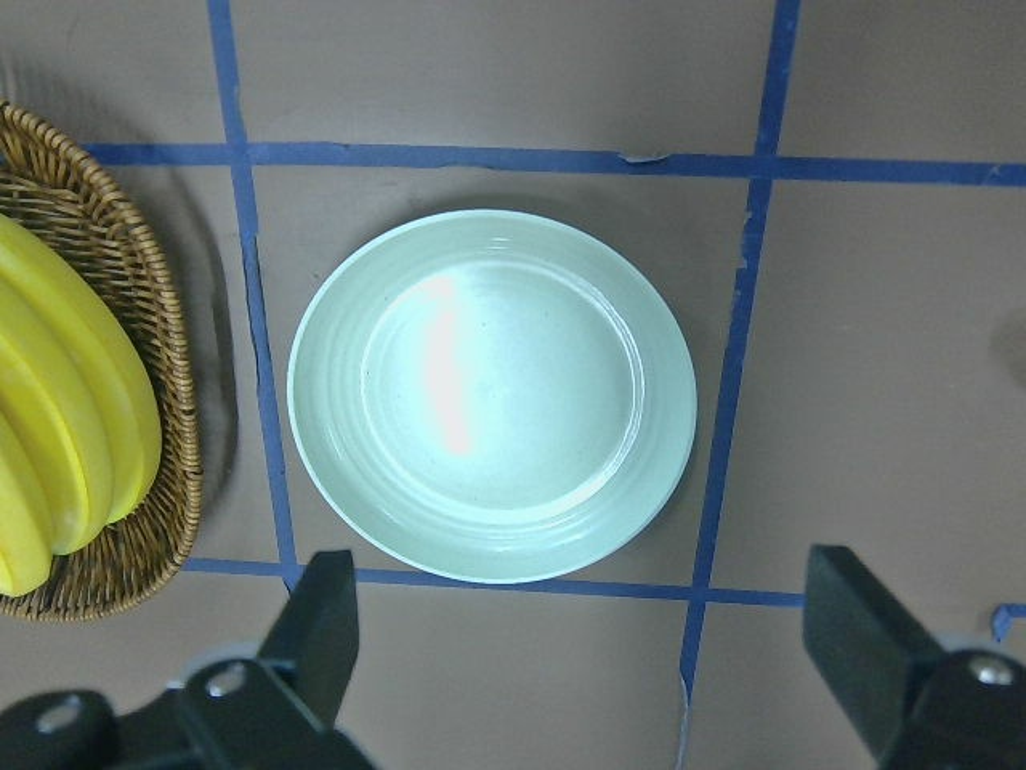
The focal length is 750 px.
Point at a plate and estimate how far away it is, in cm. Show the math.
Pixel: (492, 376)
Edges: (287, 396), (694, 396)
Size in the image = 694 - 287 = 407 px
Actual size ≈ 19.6 cm
Depth = focal length * actual size / size in the image = 750 * 19.6 / 407 = 36.1 cm
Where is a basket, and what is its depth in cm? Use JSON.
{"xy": [55, 191], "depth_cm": 34.4}
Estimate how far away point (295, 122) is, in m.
0.336
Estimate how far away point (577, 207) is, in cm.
34.3
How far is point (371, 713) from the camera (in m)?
0.480
